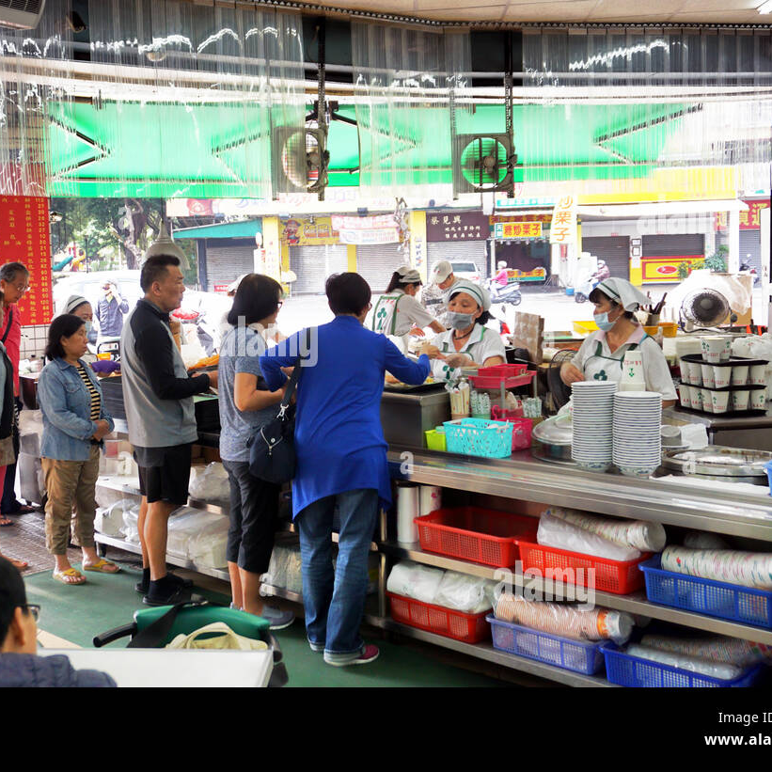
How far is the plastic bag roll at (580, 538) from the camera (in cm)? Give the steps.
Opposite edges: (538, 525), (638, 558)
Real span ≈ 38.5 cm
Span in the image = √((638 − 538)² + (558 − 525)²) = 105 px
Focal length ≈ 890 px
Depth = focal length × real span / span in the image = 890 × 38.5 / 105 = 326.3 cm
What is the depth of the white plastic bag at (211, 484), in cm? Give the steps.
Opposite edges: (188, 483), (229, 483)
Real span ≈ 21.8 cm
Span in the image = 229 − 188 = 41 px
Depth = focal length × real span / span in the image = 890 × 21.8 / 41 = 473.2 cm
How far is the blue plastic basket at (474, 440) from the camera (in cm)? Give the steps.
Opposite edges: (444, 434), (512, 441)
Real span ≈ 27.9 cm
Span in the image = √((512 − 444)² + (441 − 434)²) = 68 px
Depth = focal length × real span / span in the image = 890 × 27.9 / 68 = 365.2 cm
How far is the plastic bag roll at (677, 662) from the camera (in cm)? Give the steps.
Opposite edges: (625, 650), (741, 674)
Real span ≈ 39.4 cm
Span in the image = √((741 − 625)² + (674 − 650)²) = 118 px
Depth = focal length × real span / span in the image = 890 × 39.4 / 118 = 297.2 cm
